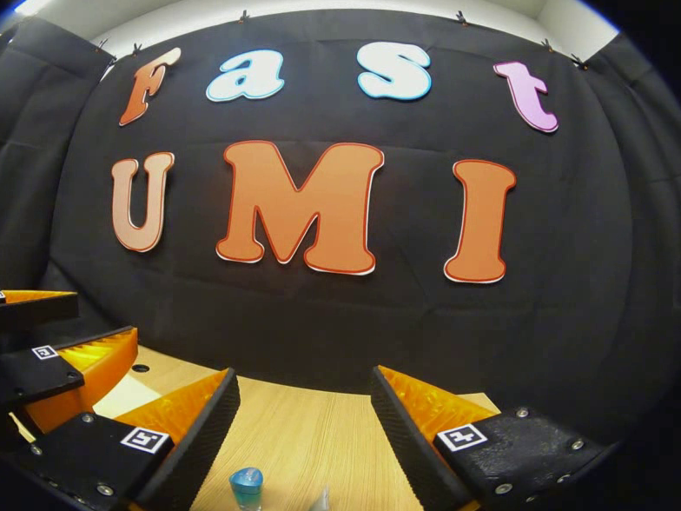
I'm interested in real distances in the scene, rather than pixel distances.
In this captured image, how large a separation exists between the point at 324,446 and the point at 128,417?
1.702 ft

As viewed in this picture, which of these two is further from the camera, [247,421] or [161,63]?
[161,63]

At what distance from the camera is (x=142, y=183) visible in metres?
0.634

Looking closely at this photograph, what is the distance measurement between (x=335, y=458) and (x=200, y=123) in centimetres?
95.6

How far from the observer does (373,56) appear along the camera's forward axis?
22.64 inches

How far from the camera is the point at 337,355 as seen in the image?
2.095 ft

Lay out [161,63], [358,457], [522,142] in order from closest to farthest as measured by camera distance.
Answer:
[358,457]
[522,142]
[161,63]

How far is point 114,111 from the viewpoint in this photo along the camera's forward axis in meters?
0.655

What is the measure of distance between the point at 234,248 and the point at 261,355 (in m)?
0.319

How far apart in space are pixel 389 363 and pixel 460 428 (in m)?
0.605

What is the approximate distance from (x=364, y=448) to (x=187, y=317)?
0.581 meters

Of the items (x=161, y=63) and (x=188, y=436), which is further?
(x=161, y=63)

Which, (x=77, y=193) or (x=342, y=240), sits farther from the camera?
(x=77, y=193)

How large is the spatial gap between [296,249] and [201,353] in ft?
1.477

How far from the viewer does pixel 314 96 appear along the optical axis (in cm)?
59.1

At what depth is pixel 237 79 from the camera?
0.613m

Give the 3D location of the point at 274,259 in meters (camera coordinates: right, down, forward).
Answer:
(-0.147, 0.010, 0.612)

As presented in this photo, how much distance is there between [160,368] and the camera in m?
0.618

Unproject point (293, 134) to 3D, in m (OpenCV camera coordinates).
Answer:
(-0.103, -0.321, 0.594)

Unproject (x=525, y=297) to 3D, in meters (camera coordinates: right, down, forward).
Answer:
(0.461, 0.118, 0.576)

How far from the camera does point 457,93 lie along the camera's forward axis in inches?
21.94

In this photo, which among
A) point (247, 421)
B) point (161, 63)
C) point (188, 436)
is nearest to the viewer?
point (188, 436)

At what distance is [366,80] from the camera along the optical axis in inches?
22.81
